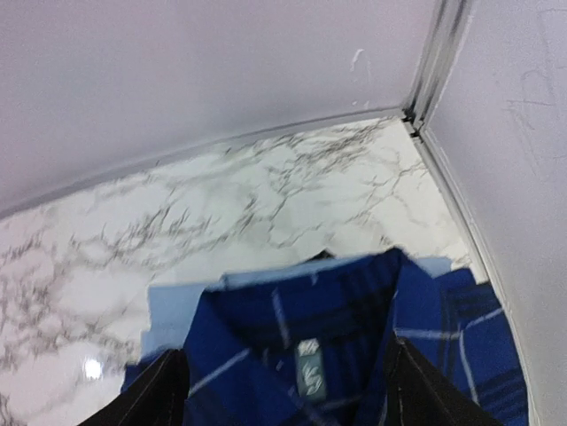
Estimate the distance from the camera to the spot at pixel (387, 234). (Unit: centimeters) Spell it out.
thirty-one centimetres
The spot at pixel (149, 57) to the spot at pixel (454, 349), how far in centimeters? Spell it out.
thirty-six centimetres
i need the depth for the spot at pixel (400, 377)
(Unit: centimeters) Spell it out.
seven centimetres
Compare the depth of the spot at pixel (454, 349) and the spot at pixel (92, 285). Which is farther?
the spot at pixel (92, 285)
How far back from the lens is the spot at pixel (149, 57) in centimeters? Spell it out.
twenty-seven centimetres
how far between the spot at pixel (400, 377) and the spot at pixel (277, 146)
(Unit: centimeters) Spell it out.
thirty-three centimetres
